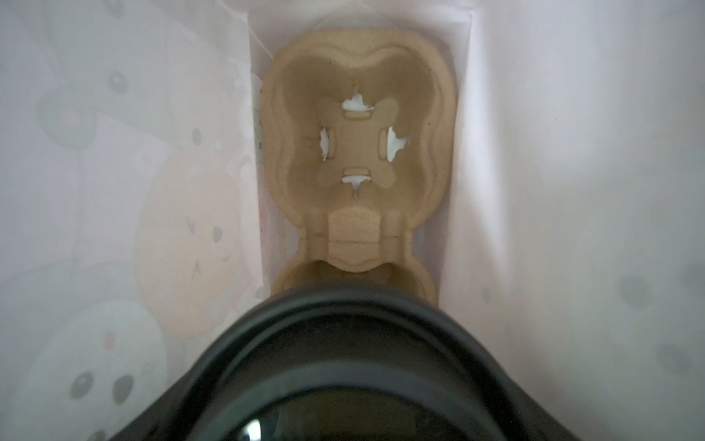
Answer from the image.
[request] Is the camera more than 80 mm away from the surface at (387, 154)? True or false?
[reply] true
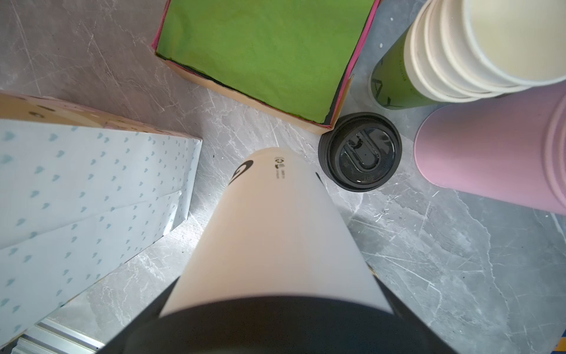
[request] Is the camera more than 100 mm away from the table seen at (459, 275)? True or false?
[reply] true
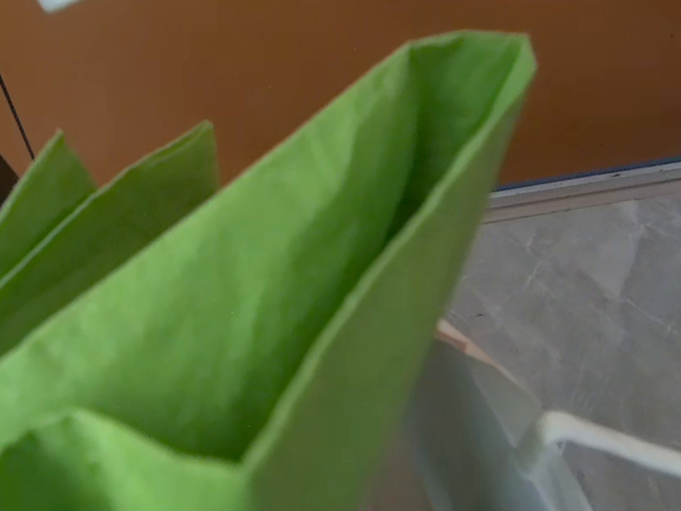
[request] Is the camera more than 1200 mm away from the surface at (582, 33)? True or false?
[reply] false
